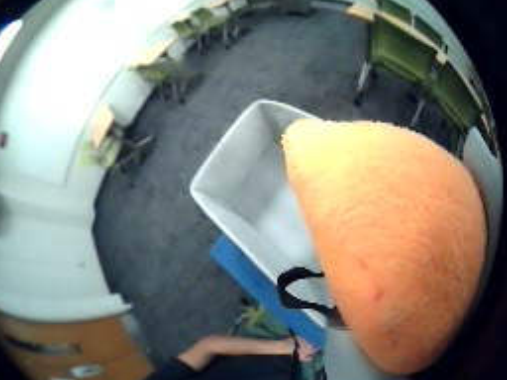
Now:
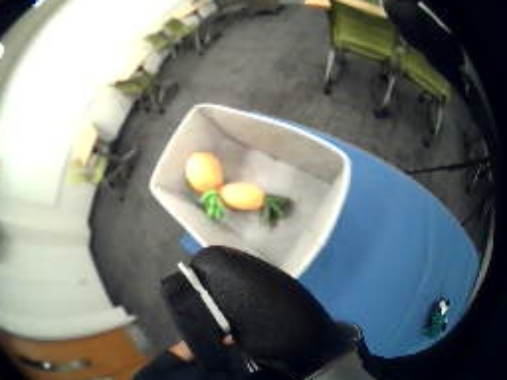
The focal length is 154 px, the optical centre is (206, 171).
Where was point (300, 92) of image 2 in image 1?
[330, 99]
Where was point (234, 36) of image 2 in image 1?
[263, 34]
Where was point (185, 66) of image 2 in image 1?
[210, 58]
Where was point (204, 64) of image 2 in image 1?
[231, 58]
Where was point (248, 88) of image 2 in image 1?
[277, 88]
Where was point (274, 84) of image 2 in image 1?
[303, 88]
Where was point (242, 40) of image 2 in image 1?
[272, 39]
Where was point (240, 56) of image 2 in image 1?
[269, 54]
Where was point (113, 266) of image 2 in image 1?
[116, 252]
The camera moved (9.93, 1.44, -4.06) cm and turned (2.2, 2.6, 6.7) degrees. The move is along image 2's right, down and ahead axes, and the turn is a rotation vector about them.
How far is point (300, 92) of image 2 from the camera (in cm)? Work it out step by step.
Match in image 1: (330, 99)
Lens distortion: too large to triangulate
Depth by eye ≈ 114.6 cm
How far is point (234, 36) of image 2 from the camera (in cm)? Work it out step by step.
Match in image 1: (263, 34)
Lens distortion: too large to triangulate
Depth by eye ≈ 179.3 cm
